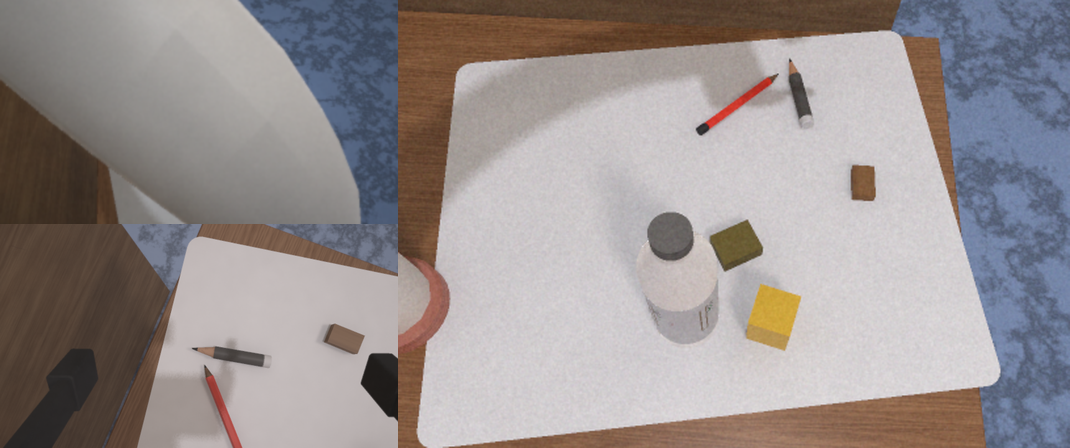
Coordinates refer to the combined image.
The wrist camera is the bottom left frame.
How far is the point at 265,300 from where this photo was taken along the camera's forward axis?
0.341 meters

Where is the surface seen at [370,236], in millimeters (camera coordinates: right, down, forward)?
(713, -413, 1174)

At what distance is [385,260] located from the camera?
116.1cm

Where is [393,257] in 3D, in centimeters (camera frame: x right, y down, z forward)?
(79.9, -32.3, 116.0)

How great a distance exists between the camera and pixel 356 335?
1.047 feet

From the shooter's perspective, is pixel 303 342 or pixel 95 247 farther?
pixel 95 247

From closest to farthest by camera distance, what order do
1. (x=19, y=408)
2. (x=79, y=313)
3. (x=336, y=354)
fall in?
(x=336, y=354), (x=19, y=408), (x=79, y=313)

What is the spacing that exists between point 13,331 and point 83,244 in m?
0.195

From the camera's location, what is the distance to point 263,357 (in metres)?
0.322

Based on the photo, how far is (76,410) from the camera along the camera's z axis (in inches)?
3.84

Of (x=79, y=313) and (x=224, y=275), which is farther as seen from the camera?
(x=79, y=313)

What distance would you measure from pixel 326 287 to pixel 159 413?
25.1 cm

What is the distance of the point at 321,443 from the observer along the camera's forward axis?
0.323 meters

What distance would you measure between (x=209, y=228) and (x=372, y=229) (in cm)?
112.7

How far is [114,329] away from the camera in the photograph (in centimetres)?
80.3

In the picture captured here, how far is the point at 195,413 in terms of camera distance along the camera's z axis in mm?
336

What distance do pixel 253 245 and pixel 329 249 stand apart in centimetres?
9.1
